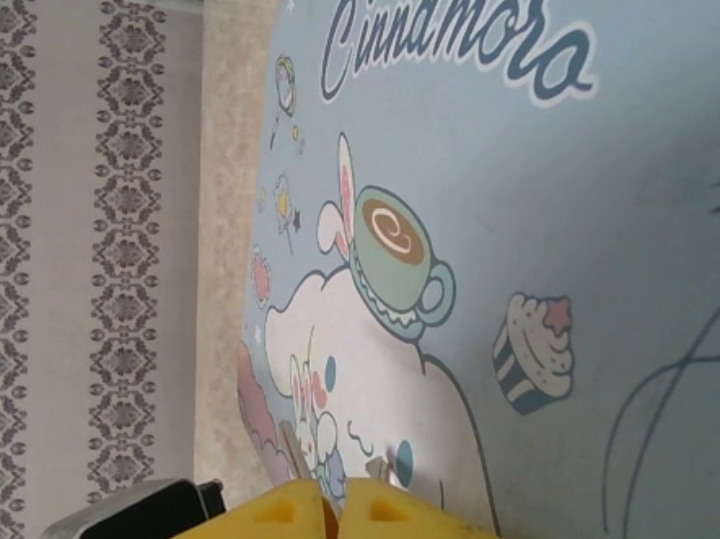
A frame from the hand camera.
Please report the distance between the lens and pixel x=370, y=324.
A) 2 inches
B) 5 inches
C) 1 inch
B
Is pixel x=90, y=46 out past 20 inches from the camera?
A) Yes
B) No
A
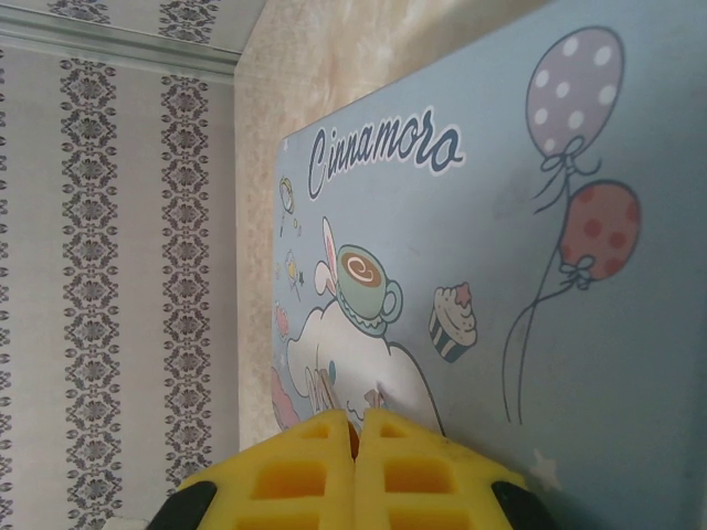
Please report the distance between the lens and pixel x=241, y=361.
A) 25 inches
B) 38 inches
A
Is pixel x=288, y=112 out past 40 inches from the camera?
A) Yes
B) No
B
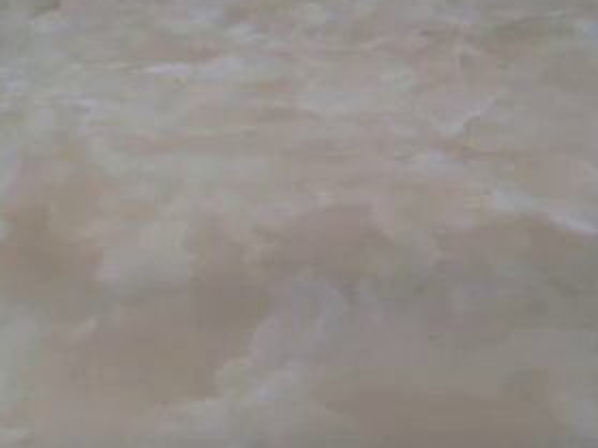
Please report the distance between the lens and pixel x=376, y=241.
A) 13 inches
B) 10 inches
B
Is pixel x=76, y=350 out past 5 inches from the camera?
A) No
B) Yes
B
